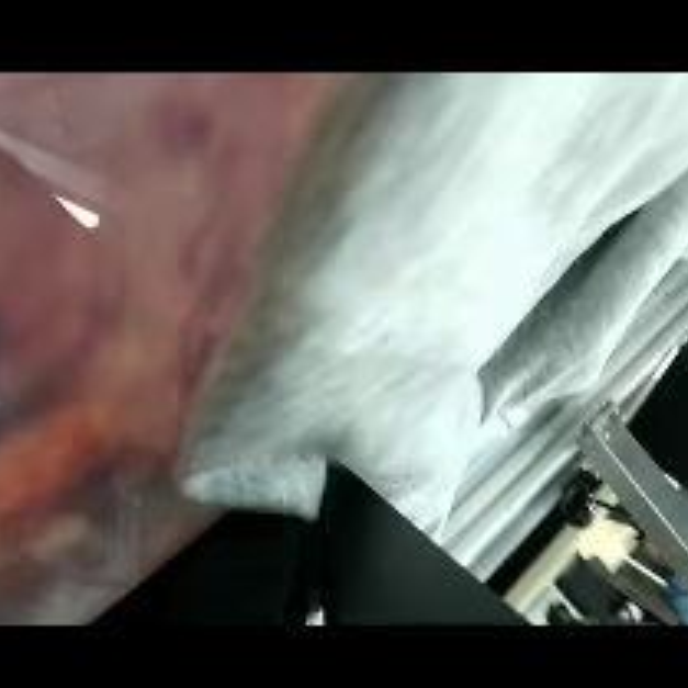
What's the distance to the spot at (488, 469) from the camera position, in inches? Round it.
Looks like 17 in.
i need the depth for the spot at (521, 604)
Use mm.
Looks like 746 mm.
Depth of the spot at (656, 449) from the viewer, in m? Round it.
Looks like 0.61 m.
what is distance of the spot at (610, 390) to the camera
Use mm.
The camera is 483 mm from the spot at (610, 390).
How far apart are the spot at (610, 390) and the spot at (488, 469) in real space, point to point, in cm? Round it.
11 cm or so.
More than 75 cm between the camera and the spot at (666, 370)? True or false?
False.
